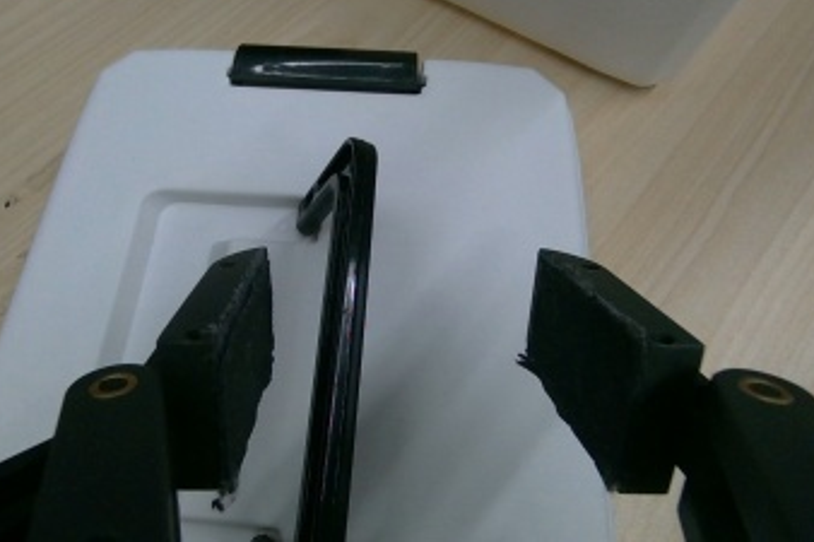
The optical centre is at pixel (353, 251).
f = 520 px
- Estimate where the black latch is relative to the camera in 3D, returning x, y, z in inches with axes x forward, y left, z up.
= (7.3, 0.4, 2.6)
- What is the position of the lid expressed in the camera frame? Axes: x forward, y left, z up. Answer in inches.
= (7.1, 2.8, 1.4)
